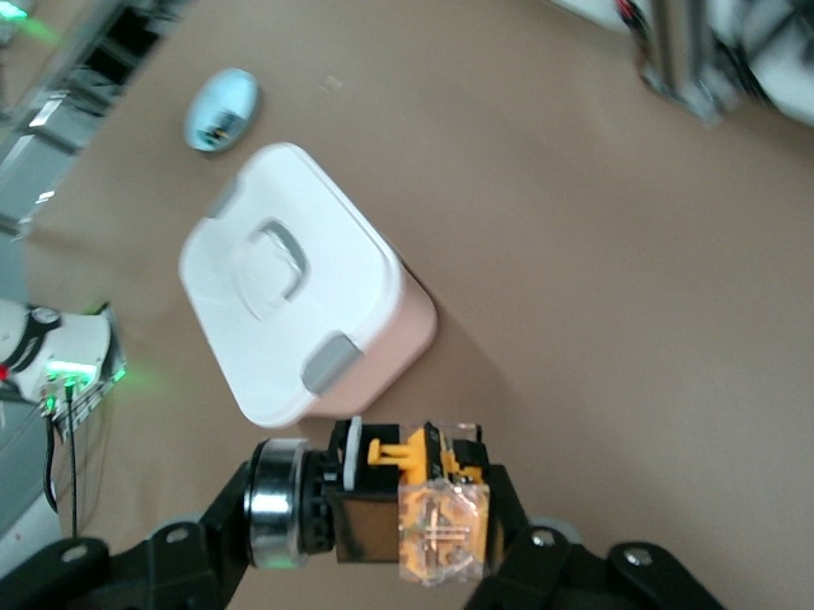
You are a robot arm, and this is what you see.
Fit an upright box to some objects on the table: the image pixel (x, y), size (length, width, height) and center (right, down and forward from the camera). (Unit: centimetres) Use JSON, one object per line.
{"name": "white pink storage box", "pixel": [303, 308], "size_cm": [31.8, 23.2, 15.7], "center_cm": [-11.4, -1.9, 62.4]}

